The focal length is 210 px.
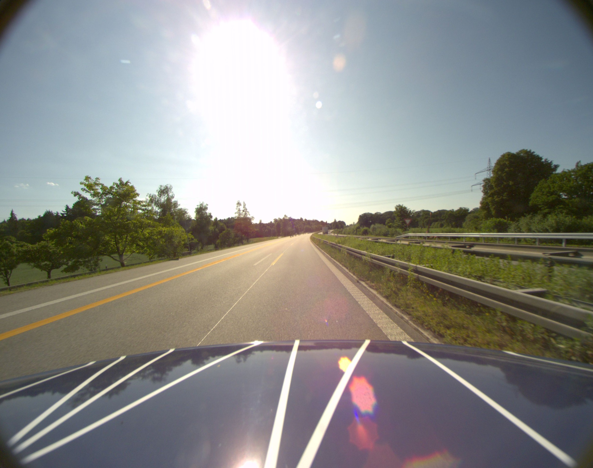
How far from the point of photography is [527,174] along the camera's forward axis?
200 ft

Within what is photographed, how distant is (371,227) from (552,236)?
5135 centimetres

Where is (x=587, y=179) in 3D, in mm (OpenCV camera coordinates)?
(60752, -11885, 43681)

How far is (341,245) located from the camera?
42.7 ft

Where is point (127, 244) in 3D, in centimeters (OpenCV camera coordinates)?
(-1196, 55, 1461)

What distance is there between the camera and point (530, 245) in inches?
553

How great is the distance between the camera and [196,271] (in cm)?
960

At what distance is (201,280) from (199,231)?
5673cm

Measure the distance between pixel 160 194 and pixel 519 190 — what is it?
97350 millimetres

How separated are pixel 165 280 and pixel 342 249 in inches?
342

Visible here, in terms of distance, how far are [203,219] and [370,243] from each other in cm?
6024

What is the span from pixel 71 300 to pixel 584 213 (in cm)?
8350

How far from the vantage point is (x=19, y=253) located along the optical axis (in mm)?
22056

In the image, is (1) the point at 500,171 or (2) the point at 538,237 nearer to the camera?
(2) the point at 538,237

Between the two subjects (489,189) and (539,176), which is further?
(489,189)

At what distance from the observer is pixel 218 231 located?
6897 centimetres

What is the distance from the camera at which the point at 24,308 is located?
519 cm

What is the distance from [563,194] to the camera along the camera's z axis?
163 ft

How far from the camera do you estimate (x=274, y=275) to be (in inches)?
326

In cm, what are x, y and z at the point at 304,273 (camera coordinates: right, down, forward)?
(29, 152, 848)

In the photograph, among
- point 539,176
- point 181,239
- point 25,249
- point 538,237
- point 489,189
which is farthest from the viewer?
point 489,189

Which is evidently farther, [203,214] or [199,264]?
[203,214]

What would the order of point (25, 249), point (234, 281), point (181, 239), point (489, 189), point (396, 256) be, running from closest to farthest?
1. point (396, 256)
2. point (234, 281)
3. point (181, 239)
4. point (25, 249)
5. point (489, 189)
